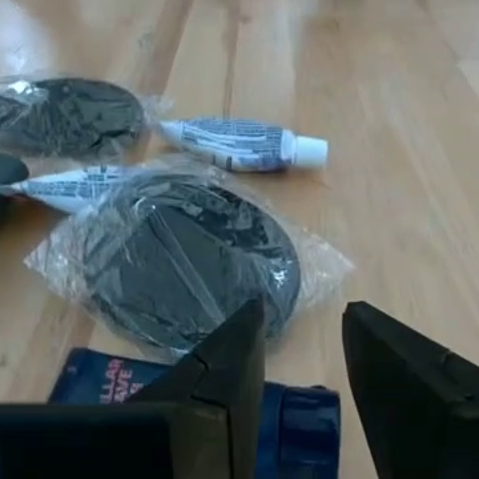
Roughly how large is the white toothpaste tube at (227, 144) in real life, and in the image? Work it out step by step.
Real span ≈ 9.2 cm
Opposite edges: (167, 140), (327, 151)
Apparent span = sqrt((327 - 167)^2 + (151 - 140)^2) = 160 px
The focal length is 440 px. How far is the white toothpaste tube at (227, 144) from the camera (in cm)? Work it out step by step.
Distance from the camera = focal length * real span / apparent span = 440 * 9.2 / 160 = 25.3 cm
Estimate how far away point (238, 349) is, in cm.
7.7
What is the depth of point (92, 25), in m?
0.366
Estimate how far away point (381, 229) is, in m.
0.225
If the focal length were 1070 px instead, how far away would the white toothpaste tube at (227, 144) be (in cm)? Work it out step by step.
Distance from the camera = focal length * real span / apparent span = 1070 * 9.2 / 160 = 61.5 cm
